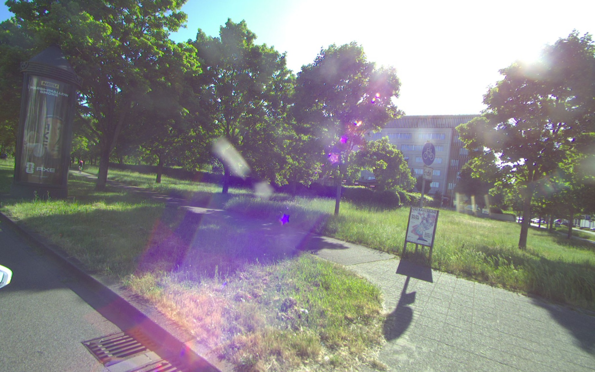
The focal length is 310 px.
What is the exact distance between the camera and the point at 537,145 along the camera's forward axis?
12.2m

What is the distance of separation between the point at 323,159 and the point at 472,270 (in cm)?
1049

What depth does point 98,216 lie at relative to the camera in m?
7.58

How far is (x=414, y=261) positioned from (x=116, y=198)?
1173 centimetres

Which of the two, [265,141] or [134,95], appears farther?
[265,141]

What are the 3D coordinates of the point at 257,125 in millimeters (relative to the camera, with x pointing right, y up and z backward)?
(-3328, 5388, -24861)

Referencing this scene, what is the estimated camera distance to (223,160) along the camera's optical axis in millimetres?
24715

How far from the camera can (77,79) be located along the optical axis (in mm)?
10806

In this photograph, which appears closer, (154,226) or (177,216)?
(154,226)

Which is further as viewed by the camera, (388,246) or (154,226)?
(388,246)

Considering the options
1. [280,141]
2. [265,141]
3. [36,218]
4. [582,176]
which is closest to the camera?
[36,218]

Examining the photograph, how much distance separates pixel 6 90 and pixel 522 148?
2064 centimetres

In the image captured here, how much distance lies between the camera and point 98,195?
13.1 meters

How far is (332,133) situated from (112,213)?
43.4 ft

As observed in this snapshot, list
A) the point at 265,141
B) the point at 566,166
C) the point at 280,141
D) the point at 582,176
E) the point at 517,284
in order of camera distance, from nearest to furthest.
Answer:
the point at 517,284, the point at 582,176, the point at 566,166, the point at 280,141, the point at 265,141

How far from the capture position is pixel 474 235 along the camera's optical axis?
1865cm

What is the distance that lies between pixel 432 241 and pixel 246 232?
483 cm

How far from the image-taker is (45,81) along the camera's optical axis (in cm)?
1013

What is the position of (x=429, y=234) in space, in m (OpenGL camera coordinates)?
(3.22, -0.96, -7.55)

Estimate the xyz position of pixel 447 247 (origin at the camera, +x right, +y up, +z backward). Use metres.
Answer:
(4.04, -1.40, -8.33)

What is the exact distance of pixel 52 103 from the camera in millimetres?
10276

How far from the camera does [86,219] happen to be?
23.8ft

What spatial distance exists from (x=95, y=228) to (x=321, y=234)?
234 inches
